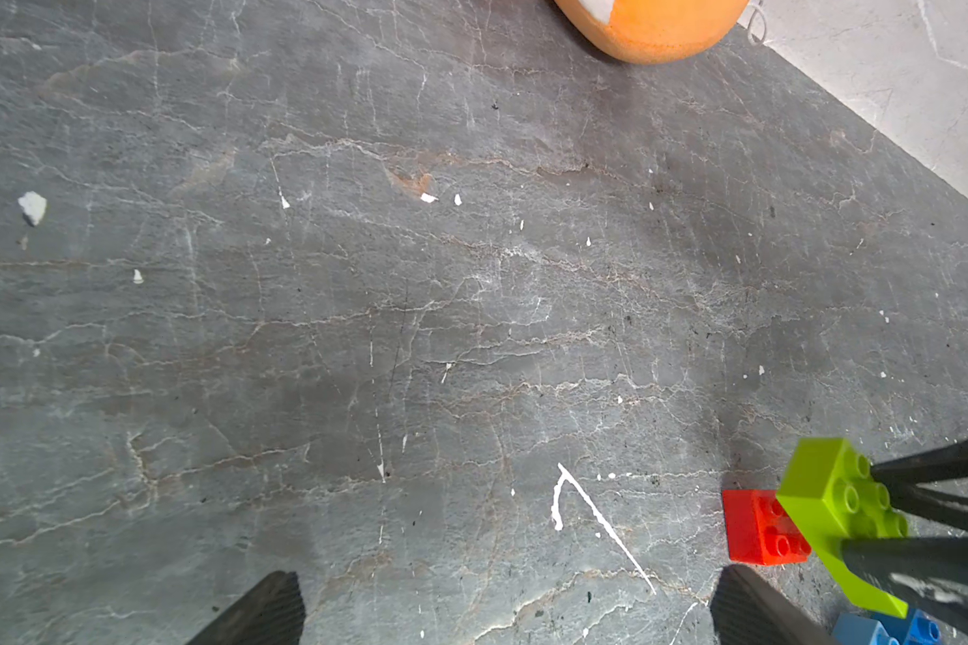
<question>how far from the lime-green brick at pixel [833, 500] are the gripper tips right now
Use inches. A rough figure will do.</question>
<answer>6 in</answer>
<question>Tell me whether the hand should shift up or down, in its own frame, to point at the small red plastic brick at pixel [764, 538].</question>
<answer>down</answer>
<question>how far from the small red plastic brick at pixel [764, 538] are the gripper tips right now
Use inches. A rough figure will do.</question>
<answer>7 in</answer>
